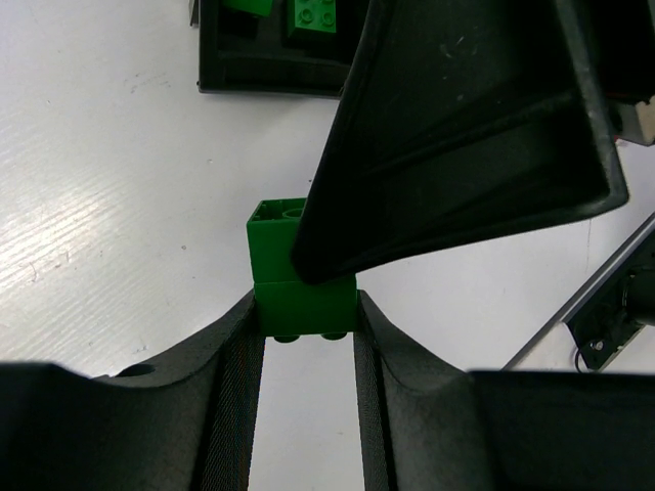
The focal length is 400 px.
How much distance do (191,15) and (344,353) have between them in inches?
10.91

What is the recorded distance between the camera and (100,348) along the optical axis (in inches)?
10.60

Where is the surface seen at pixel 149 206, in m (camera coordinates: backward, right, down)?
(-0.274, -0.121, -0.029)

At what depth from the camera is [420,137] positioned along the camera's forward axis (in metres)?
0.088

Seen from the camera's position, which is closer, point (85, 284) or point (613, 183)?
point (613, 183)

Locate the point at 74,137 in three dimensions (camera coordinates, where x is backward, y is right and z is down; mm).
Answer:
(-254, -162, -71)

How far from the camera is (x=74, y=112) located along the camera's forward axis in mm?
253

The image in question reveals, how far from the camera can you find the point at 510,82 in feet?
0.245

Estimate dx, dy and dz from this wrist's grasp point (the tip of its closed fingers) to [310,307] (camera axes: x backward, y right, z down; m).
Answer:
(0.022, 0.001, 0.001)

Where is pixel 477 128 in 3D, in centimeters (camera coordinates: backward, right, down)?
(-8.1, 3.1, -2.4)

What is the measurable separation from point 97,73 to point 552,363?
0.488 meters

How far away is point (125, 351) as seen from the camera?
0.275 meters

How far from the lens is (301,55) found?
0.299 metres

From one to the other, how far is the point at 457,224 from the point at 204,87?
0.220 m

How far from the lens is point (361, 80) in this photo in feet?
0.291

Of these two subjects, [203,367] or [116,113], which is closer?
[203,367]

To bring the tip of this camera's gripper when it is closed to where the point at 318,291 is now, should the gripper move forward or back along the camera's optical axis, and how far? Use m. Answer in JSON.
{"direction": "back", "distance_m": 0.023}

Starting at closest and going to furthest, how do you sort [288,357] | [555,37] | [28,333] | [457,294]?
[555,37] < [28,333] < [288,357] < [457,294]

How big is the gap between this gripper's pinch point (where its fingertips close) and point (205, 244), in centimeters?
16.4

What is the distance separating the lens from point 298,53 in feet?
0.977

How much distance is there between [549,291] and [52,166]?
17.91 inches

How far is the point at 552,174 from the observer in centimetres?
7.6

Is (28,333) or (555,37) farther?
(28,333)

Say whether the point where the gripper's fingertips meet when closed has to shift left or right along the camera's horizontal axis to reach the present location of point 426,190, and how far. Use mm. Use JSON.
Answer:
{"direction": "right", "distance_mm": 29}

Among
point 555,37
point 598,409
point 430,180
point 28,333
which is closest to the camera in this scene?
point 598,409

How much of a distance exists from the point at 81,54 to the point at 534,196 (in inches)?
11.29

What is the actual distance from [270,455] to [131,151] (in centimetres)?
25.3
